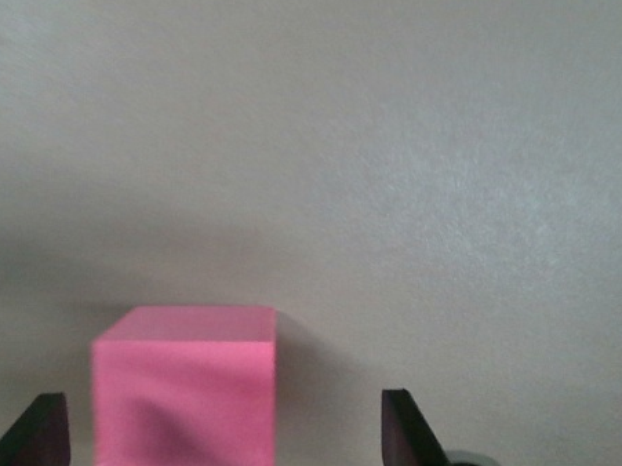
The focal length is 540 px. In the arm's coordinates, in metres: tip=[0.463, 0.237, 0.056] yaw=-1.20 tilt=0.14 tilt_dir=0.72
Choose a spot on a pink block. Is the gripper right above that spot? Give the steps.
Pink block: at (182, 374)
Where the gripper would land: (226, 395)
Gap right in the picture ≈ -0.013 m
Gap up in the picture ≈ 0.007 m
Picture right, in the arm's axes = (cos(yaw), sin(yaw)) = (cos(-1.20), sin(-1.20)) = (0.362, -0.932)
Picture up, in the arm's axes = (-sin(yaw), cos(yaw)) = (0.932, 0.362)
Move = gap right × picture right + gap up × picture up = -0.013 × (0.362, -0.932) + 0.007 × (0.932, 0.362) = (0.002, 0.015) m
Goal = tip + move = (0.463, 0.237) + (0.002, 0.015) = (0.465, 0.252) m
Length of the move = √(0.002² + 0.015²) = 0.015 m
Lined up (within 0.02 m)? 0.015 < 0.02, so yes
